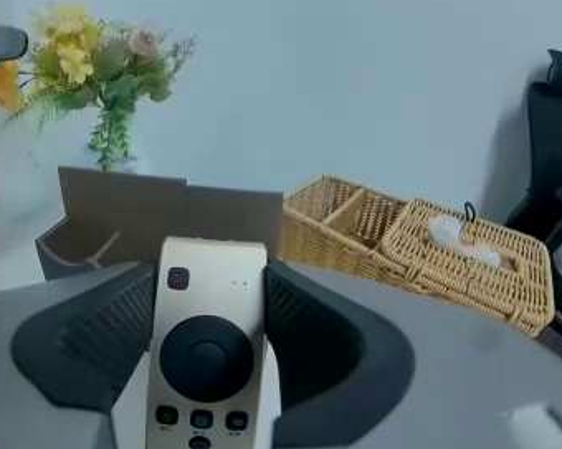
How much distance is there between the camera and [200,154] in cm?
111.8

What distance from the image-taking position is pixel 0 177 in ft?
0.88

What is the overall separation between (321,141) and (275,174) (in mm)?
270

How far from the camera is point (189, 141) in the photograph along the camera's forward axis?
97.2cm

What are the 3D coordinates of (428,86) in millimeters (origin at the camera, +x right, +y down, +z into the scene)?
(636, -504, 889)

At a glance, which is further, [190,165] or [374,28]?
[190,165]

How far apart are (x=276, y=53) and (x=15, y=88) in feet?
3.25

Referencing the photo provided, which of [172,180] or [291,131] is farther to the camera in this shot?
[291,131]

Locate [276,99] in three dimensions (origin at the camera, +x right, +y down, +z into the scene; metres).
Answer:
(0.000, -0.535, 1.004)

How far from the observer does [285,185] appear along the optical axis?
1222 mm

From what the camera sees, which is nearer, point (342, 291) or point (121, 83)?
point (342, 291)

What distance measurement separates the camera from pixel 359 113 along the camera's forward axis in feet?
3.26

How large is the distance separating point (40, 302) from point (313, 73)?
1106mm

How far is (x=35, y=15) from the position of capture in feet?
0.37

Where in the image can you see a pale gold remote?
[204, 403]

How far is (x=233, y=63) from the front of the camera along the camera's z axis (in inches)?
37.11

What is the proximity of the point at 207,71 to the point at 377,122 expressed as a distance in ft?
2.64

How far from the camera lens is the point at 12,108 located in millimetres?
148
